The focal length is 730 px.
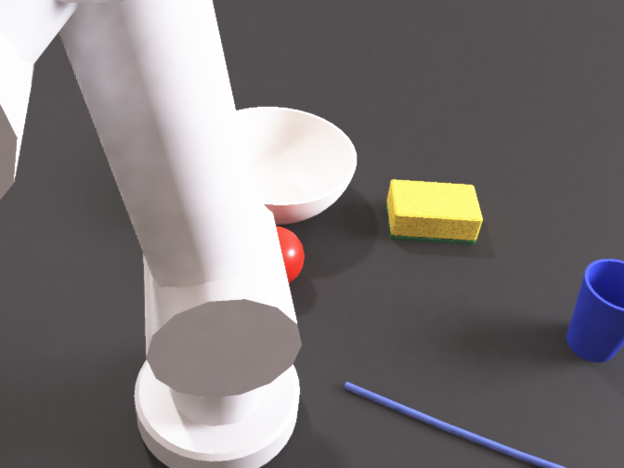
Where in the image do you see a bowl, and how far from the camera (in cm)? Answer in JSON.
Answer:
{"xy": [294, 161], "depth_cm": 88.7}

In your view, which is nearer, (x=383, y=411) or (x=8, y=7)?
(x=8, y=7)

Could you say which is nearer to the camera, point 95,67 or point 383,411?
point 95,67

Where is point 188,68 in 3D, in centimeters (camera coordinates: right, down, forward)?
(-6.3, -8.5, 37.2)

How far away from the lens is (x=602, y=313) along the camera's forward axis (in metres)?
0.662

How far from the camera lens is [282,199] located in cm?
84.9

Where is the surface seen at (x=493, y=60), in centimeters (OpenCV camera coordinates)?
(28.9, -27.5, 115.6)

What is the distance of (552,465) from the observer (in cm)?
61.5

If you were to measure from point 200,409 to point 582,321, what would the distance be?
36.8cm

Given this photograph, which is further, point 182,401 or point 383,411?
point 383,411

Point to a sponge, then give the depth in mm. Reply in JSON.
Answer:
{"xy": [433, 212], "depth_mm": 801}

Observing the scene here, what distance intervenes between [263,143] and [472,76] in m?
0.400

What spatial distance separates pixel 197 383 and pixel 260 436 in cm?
9.6

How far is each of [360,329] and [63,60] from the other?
62.1 cm

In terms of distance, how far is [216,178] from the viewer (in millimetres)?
423

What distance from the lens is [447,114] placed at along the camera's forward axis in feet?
3.362

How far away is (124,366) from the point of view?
2.167ft

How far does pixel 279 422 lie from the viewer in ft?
1.935

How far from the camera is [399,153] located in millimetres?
944

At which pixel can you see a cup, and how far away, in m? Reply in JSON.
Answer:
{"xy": [606, 320], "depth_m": 0.664}
